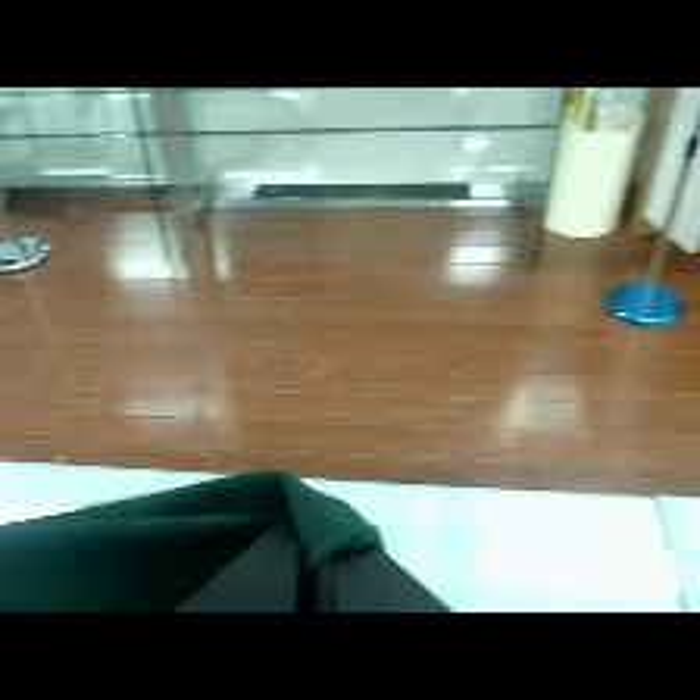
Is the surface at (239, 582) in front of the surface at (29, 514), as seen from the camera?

Yes.

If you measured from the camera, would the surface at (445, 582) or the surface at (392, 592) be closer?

The surface at (392, 592).

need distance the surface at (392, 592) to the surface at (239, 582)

3.0cm.

